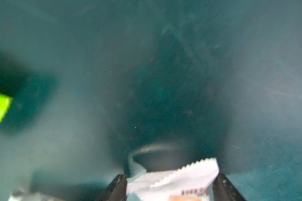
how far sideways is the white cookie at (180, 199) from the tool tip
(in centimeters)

Right 0.8 cm

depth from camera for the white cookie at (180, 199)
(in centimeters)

8.6 cm

